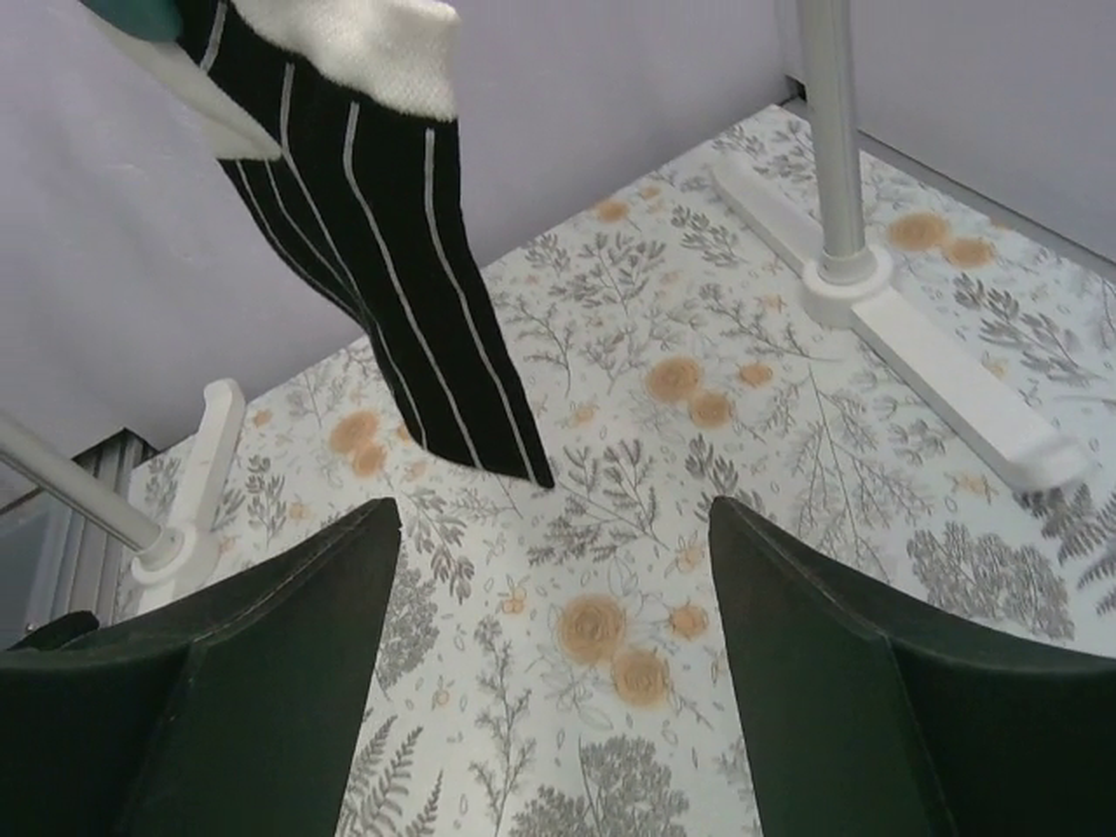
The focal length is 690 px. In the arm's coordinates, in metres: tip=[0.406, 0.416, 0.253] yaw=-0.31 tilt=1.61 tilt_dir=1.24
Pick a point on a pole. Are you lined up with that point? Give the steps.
Pole: pixel (25, 452)
Going straight down, the gripper lands at: (729, 792)
Offset right in the image: about -0.373 m
Offset up in the image: about 0.182 m
Image right, in the arm's axes = (cos(yaw), sin(yaw)) = (cos(-0.31), sin(-0.31)) = (0.952, -0.305)
Image up, in the arm's axes = (-sin(yaw), cos(yaw)) = (0.305, 0.952)
Move = offset right * image right + offset up * image up = -0.373 * (0.952, -0.305) + 0.182 * (0.305, 0.952) = (-0.300, 0.287) m
Target = tip + move = (0.406, 0.416) + (-0.300, 0.287) = (0.106, 0.703) m
Distance to move = sqrt((-0.300)^2 + 0.287^2) = 0.415 m
Lined up (within 0.02 m)? 0.415 >= 0.02, so no
